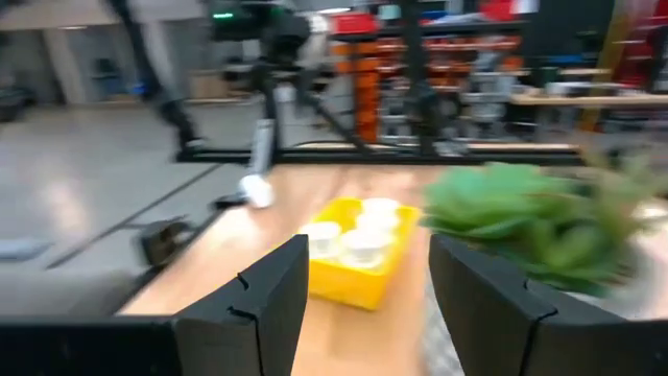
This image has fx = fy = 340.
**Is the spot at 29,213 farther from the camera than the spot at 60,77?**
no

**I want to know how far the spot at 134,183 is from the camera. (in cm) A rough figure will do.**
311

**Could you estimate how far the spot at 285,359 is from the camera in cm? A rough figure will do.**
8

